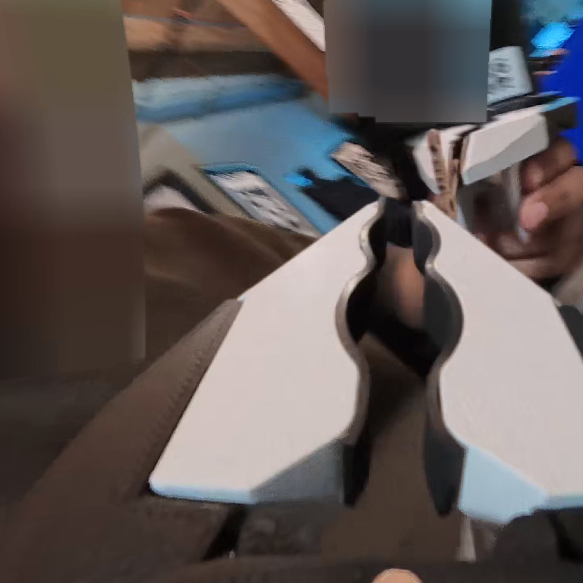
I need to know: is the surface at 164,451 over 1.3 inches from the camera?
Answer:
Yep.
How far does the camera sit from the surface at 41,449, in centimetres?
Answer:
That's 27.8 centimetres.
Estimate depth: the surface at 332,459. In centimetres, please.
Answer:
Close to 7.1 centimetres.
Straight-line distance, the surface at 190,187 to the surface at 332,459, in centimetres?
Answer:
I'd say 97.3 centimetres.
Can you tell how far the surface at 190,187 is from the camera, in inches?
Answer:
It's 39.4 inches away.
